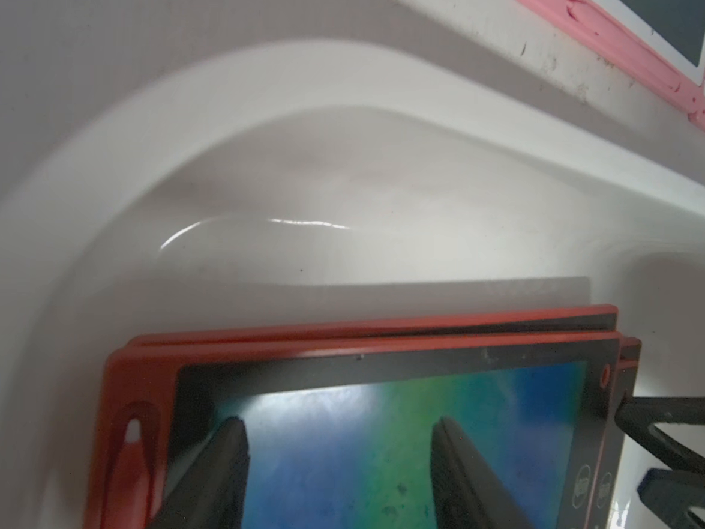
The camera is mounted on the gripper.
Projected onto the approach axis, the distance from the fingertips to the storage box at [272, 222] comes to 1.9 in.
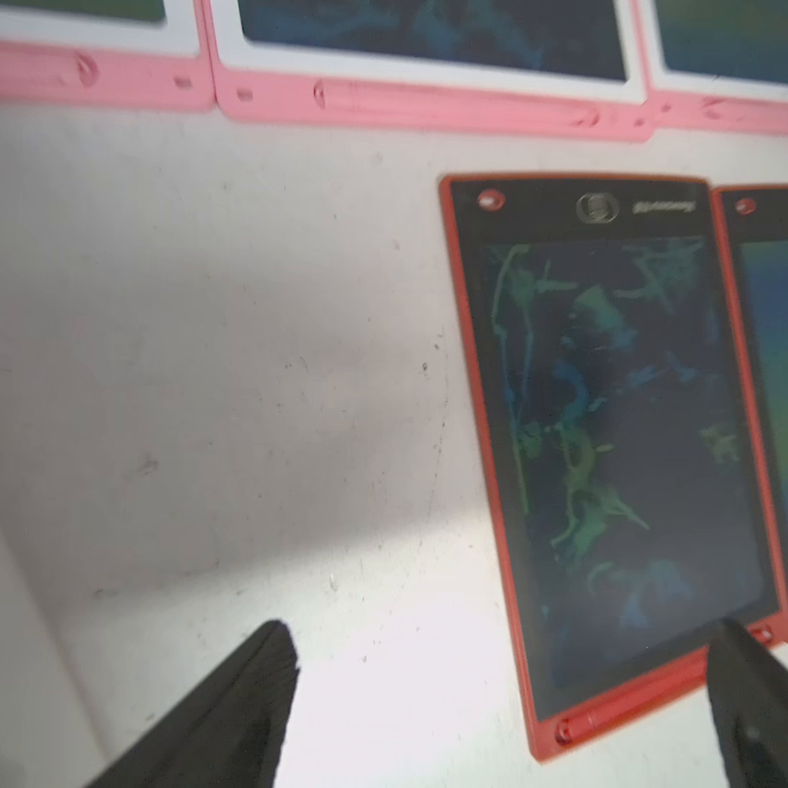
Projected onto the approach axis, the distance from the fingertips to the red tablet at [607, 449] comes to 4.4 in.
